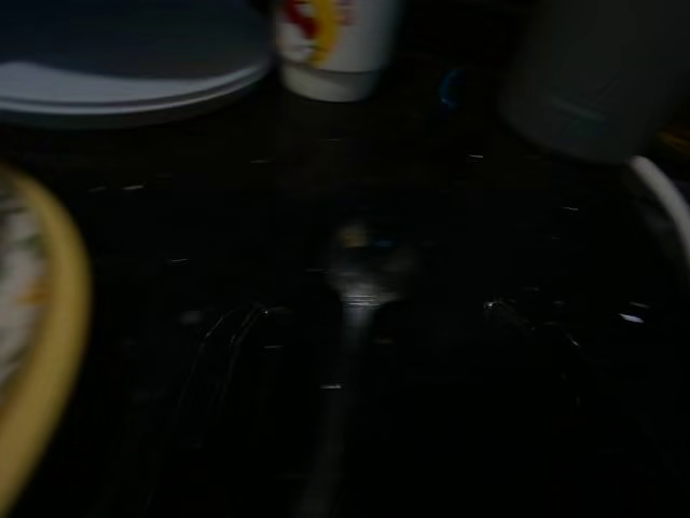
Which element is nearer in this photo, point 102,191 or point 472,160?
point 102,191

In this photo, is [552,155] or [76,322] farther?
[552,155]

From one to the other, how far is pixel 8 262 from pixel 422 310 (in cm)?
13.7

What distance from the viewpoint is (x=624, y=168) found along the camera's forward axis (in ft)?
1.059

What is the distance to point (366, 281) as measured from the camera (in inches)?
6.82

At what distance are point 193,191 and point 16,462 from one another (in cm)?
14.4

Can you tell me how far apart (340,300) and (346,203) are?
0.075 m

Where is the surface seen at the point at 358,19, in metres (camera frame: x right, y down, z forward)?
(0.007, -0.151, 0.275)

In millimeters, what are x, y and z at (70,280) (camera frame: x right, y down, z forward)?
(-83, 6, 131)

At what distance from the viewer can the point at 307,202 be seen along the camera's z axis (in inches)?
8.72

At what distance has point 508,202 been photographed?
255mm

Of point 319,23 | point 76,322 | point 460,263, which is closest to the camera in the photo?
point 76,322

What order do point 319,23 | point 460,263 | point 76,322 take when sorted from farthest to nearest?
1. point 319,23
2. point 460,263
3. point 76,322

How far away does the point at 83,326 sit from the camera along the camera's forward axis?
0.122m

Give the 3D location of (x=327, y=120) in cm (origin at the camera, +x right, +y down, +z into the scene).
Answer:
(-1.4, -9.4, 29.7)

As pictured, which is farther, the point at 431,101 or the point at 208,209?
the point at 431,101

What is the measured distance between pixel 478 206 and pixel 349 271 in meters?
0.104

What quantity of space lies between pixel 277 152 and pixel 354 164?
0.045 m

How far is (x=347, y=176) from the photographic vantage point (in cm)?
24.6

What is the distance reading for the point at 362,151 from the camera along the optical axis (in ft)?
0.888

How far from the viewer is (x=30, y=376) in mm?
106

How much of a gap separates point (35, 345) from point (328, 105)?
250 millimetres

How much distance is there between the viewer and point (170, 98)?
258 mm
